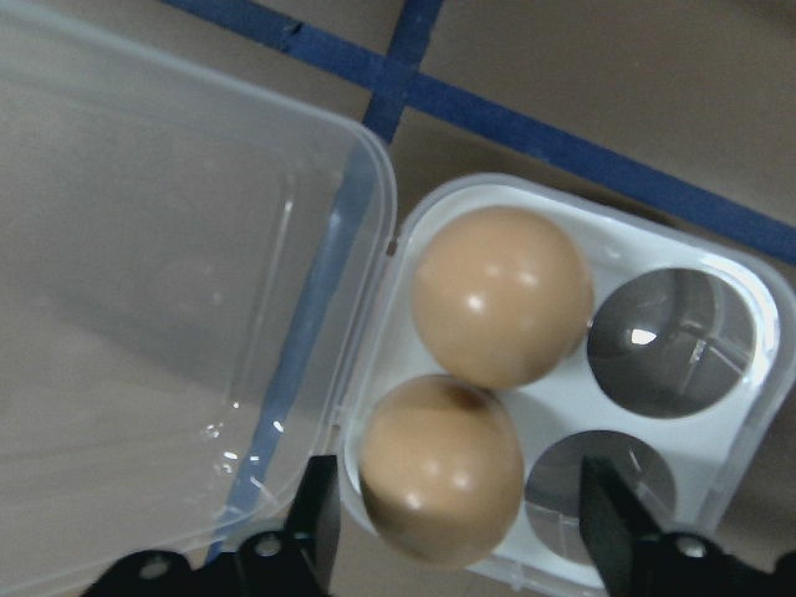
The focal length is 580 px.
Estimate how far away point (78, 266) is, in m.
0.182
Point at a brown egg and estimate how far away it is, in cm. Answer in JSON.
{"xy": [440, 457], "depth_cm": 12.9}
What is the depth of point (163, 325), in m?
0.185
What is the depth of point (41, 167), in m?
0.176
